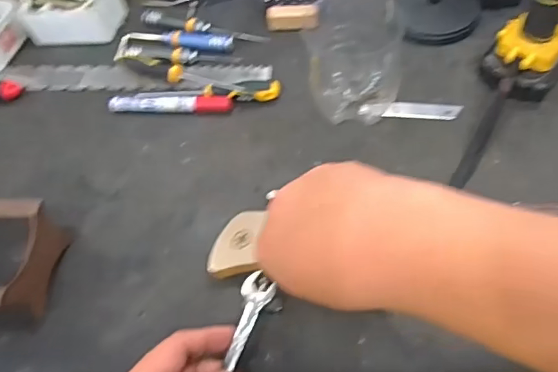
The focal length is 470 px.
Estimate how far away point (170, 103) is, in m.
0.510
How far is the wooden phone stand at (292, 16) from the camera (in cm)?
57.3
